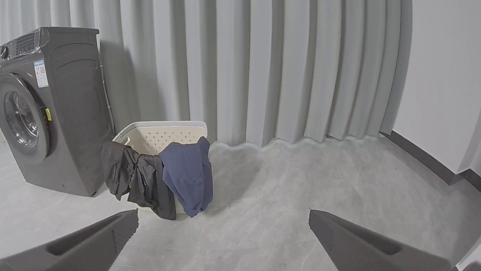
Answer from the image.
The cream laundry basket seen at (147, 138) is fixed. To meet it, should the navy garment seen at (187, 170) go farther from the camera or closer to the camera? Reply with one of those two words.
Farther.
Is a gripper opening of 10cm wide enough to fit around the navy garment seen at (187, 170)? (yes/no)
No.
